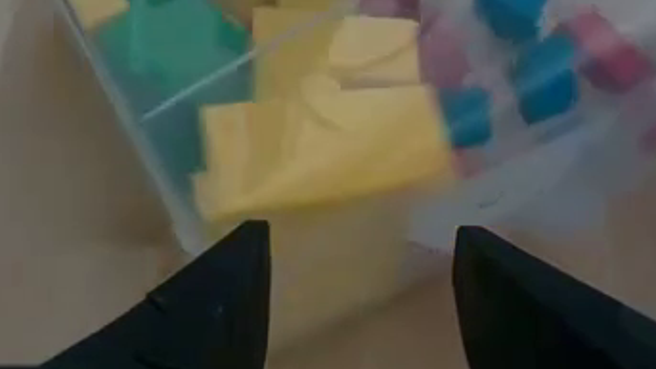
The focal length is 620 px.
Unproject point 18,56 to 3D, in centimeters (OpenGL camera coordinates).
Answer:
(-15.0, 6.2, -29.0)

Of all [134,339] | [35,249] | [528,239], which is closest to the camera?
[134,339]

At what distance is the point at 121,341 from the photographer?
0.07 meters

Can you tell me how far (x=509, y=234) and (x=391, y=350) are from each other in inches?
3.33

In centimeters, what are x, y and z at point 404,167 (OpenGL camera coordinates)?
(2.1, 0.5, -17.1)

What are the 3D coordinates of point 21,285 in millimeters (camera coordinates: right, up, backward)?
(-121, -40, -242)

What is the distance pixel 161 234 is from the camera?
0.26 m

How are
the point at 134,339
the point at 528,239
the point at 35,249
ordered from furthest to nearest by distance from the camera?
the point at 528,239 → the point at 35,249 → the point at 134,339

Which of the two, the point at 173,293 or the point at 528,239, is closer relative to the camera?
the point at 173,293

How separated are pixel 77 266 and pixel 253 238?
0.584 ft

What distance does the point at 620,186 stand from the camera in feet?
1.07

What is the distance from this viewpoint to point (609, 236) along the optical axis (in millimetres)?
312

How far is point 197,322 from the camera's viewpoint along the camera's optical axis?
7.0 centimetres

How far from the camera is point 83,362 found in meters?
0.06

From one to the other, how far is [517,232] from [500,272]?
0.23 meters

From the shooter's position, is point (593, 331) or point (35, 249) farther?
point (35, 249)

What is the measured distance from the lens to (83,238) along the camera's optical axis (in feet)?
0.84

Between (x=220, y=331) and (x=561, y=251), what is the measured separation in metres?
0.26

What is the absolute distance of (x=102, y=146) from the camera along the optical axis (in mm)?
277

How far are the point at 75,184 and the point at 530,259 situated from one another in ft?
0.73

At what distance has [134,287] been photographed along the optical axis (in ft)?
0.82

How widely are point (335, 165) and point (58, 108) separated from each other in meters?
0.17

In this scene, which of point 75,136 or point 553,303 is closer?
point 553,303
